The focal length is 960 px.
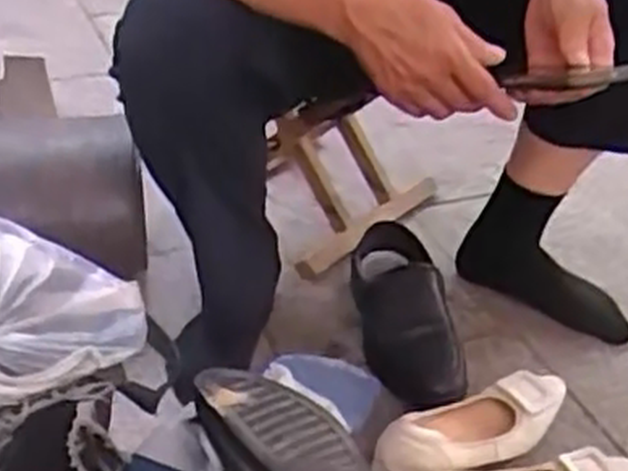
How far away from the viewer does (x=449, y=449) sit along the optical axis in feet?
3.00

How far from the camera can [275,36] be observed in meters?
0.82

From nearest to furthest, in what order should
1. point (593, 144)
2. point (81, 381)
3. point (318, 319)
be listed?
1. point (81, 381)
2. point (593, 144)
3. point (318, 319)

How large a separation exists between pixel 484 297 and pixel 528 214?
0.12 metres

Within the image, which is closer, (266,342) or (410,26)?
(410,26)

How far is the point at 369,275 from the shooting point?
3.864 ft

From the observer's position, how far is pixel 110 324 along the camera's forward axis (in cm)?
78.3

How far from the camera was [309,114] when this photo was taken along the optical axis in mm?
1125

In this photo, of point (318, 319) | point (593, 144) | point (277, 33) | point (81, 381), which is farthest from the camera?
point (318, 319)

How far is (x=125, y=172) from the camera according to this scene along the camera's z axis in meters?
1.17

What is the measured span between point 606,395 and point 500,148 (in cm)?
43.8

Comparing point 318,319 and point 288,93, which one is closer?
point 288,93

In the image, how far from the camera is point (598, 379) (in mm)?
1080

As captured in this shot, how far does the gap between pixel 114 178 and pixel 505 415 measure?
54.1 cm

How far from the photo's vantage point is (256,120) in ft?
3.10

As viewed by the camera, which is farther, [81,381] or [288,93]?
[288,93]

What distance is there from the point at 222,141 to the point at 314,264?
29.8cm

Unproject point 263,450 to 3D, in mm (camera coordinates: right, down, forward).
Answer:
(-41, 175, 782)

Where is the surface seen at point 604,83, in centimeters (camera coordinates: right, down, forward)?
(22.2, -11.6, 73.3)

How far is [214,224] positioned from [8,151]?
304 millimetres

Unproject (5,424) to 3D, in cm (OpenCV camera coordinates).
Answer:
(-21.0, 12.9, 65.9)

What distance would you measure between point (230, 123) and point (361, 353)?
0.31m

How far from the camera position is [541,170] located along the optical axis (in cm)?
108.3
